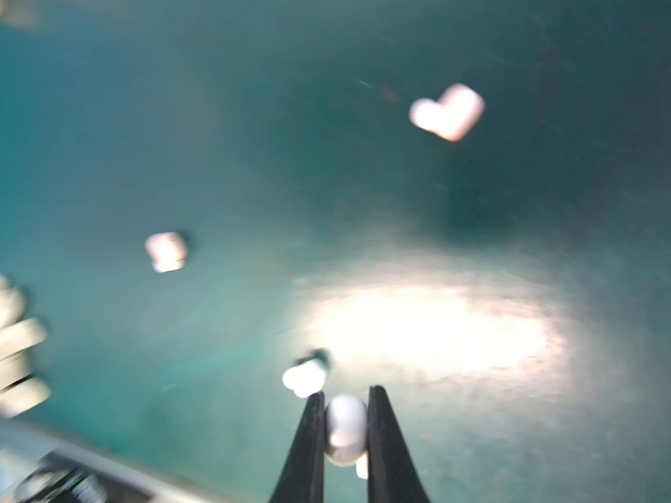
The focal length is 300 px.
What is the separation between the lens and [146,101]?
0.705ft

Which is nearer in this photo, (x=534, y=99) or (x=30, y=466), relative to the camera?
(x=534, y=99)

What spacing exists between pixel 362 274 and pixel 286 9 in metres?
0.147

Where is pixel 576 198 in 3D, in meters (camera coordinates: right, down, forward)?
(0.106, -0.022, 0.131)

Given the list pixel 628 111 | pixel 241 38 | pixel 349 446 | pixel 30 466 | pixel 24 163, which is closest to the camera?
pixel 349 446

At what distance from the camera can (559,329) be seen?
0.476 ft

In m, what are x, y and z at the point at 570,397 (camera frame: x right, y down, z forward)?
(0.115, 0.066, 0.150)

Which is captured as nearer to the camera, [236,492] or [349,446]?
[349,446]

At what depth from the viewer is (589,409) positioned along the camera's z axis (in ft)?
0.486

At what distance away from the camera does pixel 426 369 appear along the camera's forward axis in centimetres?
17.6

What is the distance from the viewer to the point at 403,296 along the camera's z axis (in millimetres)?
172

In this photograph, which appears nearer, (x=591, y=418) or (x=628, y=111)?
(x=628, y=111)

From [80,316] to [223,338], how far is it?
18.9cm

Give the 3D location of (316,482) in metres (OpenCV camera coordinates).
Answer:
(-0.004, 0.051, 0.074)

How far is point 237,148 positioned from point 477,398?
20.0 centimetres

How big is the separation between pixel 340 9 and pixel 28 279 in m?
0.420

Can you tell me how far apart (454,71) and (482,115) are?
0.023 m

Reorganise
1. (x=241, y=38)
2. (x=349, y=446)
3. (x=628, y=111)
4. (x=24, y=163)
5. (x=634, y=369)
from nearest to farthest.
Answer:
1. (x=349, y=446)
2. (x=628, y=111)
3. (x=634, y=369)
4. (x=241, y=38)
5. (x=24, y=163)

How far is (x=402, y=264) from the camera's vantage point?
0.551 ft

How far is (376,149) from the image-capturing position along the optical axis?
0.159 metres

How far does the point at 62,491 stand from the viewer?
1.178 feet

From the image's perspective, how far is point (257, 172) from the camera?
0.627 ft

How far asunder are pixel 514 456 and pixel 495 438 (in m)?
0.012
